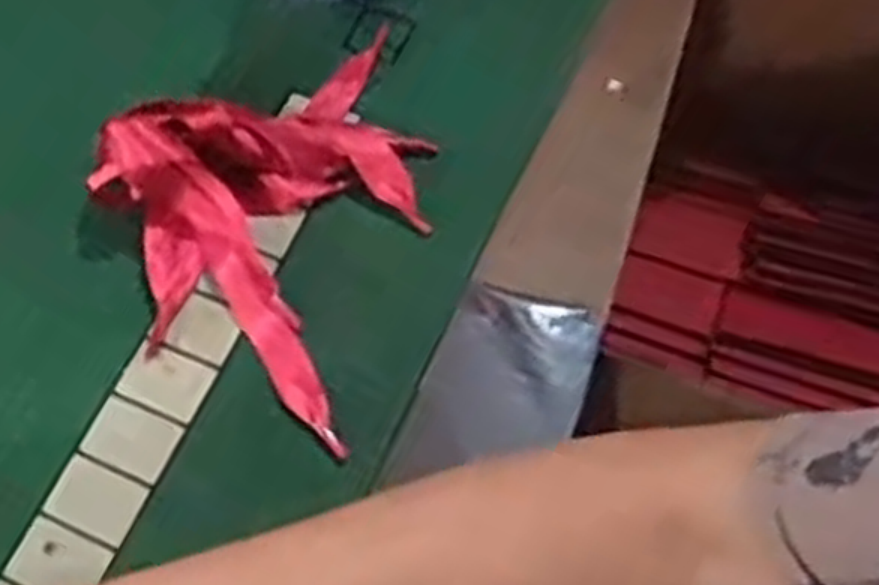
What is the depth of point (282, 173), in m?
0.50
